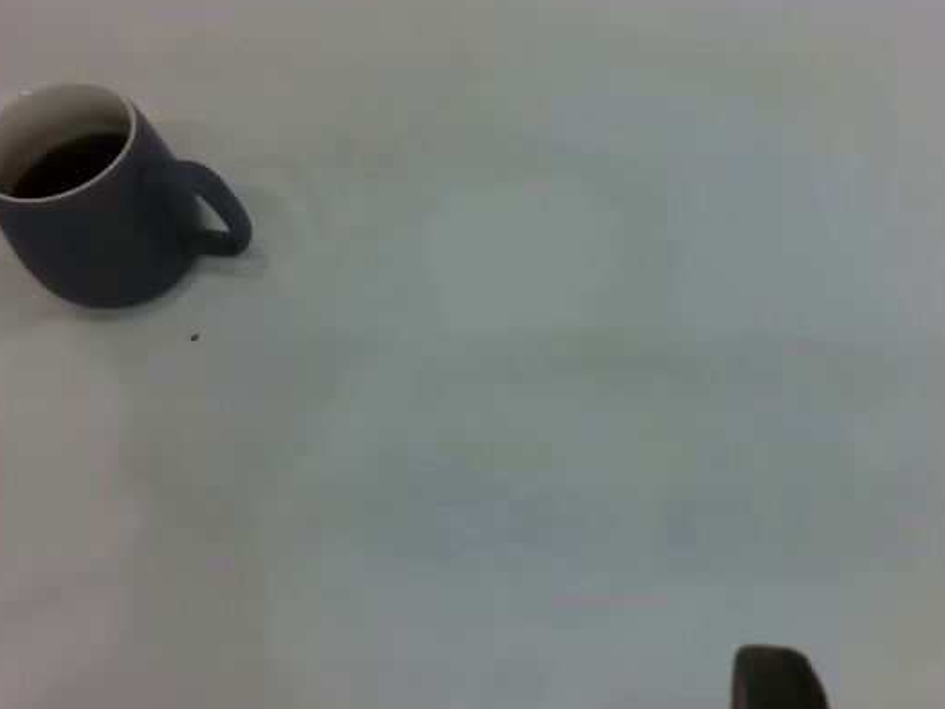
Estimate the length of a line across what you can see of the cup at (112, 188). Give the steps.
Actual size ≈ 9.4 cm
Edge pixels: (24, 265), (165, 144)
Apparent size = √((165 - 24)² + (265 - 144)²) = 186 px
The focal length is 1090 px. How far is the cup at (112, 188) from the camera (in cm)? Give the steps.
Distance = focal length · actual size / apparent size = 1090 · 9.4 / 186 = 55.1 cm
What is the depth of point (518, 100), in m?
0.660
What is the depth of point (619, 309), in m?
0.581
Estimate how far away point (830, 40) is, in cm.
67.6
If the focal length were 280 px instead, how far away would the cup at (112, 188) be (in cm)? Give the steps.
Distance = focal length · actual size / apparent size = 280 · 9.4 / 186 = 14.2 cm
